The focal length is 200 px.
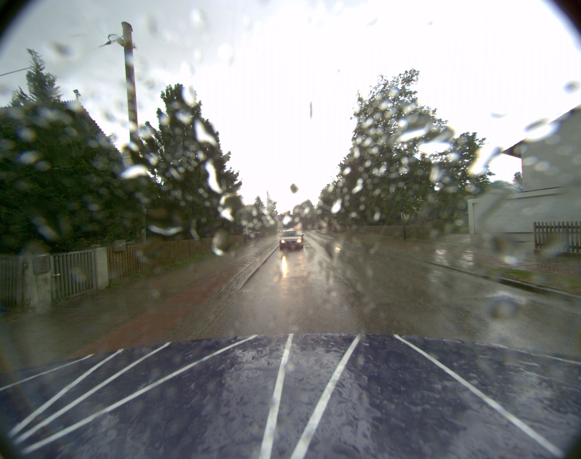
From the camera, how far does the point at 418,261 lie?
28.4 feet

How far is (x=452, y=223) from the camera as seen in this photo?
88.3 feet

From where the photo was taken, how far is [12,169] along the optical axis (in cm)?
406

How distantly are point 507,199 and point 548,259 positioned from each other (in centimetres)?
892

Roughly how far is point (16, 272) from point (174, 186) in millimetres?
9999

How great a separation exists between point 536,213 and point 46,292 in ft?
70.7

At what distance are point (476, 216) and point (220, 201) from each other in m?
18.3

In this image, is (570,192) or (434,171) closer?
(570,192)

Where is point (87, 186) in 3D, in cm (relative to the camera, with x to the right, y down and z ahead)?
(-486, -108, 487)

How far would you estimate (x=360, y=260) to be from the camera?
31.7 ft

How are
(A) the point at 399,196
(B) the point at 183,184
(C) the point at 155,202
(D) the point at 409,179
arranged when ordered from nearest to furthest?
(C) the point at 155,202 → (B) the point at 183,184 → (A) the point at 399,196 → (D) the point at 409,179

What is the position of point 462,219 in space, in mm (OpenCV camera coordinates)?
(23509, -1749, 28159)

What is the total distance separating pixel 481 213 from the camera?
1466 centimetres

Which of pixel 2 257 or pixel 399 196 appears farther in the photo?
pixel 399 196

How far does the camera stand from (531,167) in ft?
53.7

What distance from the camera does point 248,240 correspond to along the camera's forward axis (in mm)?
22554

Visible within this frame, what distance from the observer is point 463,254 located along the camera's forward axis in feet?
29.6

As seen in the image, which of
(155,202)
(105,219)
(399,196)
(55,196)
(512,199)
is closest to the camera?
(55,196)

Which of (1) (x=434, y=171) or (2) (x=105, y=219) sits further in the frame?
(1) (x=434, y=171)

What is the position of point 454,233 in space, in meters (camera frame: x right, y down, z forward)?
(13.25, 0.11, 16.62)

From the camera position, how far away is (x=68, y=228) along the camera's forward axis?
4.70 metres

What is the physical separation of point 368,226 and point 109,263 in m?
22.6

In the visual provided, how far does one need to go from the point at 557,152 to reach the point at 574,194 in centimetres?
718
